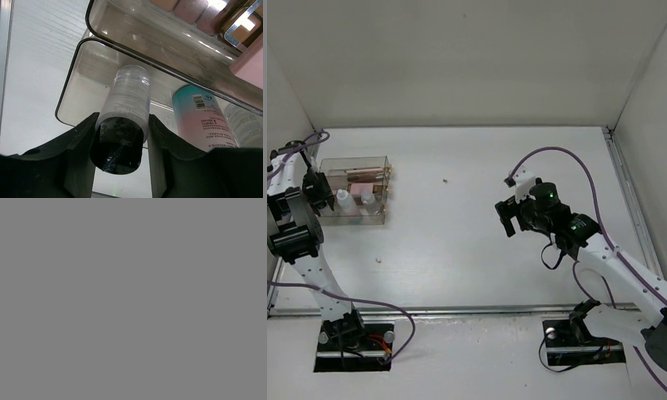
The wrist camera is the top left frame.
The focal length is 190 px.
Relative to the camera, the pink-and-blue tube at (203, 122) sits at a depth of 15 cm.
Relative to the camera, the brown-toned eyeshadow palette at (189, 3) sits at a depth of 13 cm.
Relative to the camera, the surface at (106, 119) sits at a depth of 11 cm.
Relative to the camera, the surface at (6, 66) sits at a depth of 18 cm.
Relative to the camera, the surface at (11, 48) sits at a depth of 17 cm.
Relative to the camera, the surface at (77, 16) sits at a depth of 15 cm.
